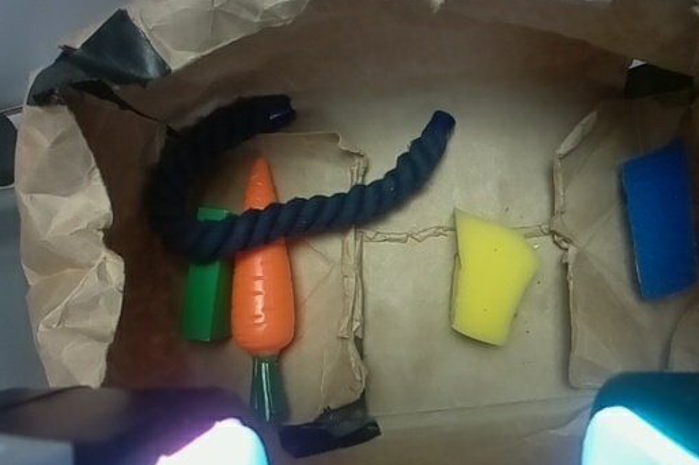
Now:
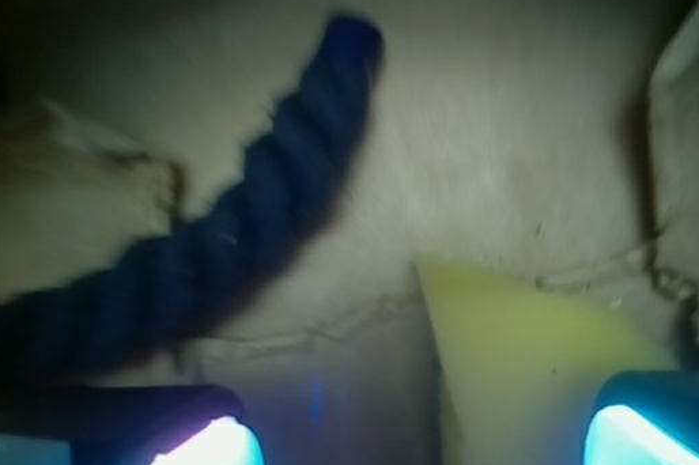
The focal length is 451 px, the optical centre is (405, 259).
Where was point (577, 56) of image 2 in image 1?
[535, 140]
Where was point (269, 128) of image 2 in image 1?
[407, 150]
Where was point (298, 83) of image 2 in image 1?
[420, 135]
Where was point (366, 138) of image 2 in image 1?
[442, 161]
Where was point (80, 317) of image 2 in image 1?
[338, 205]
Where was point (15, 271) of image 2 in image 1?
[293, 190]
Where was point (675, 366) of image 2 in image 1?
[558, 276]
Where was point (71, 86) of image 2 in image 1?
[327, 121]
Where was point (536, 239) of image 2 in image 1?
[505, 213]
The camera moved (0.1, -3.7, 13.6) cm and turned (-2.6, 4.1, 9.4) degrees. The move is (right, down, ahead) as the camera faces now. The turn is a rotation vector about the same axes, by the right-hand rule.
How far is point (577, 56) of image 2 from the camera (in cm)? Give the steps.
In image 1: (535, 140)
Lens distortion: small
Without the rotation = (535, 140) rotated by (2.6, -4.1, -9.4) degrees = (480, 103)
Disparity in x = 480 − 577 = -97 px
Pixels from centre = 480 − 405 = 75 px
Depth = (focal length × move right − pixels from centre × move ahead) / disparity = (451 × 0.1 − 75 × 13.6) / (-97) = (45.1 − 1020) / (-97) = -974.9 / (-97) = 10.1 cm
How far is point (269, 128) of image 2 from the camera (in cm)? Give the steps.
In image 1: (407, 150)
Lens distortion: small
Without the rotation = (407, 150) rotated by (2.6, -4.1, -9.4) degrees = (355, 132)
Disparity in x = 355 − 269 = 86 px
Pixels from centre = 355 − 405 = -50 px
Depth = (focal length × move right − pixels from centre × move ahead) / disparity = (451 × 0.1 − (-50) × 13.6) / 86 = (45.1 − (-680)) / 86 = 725.1 / 86 = 8.4 cm
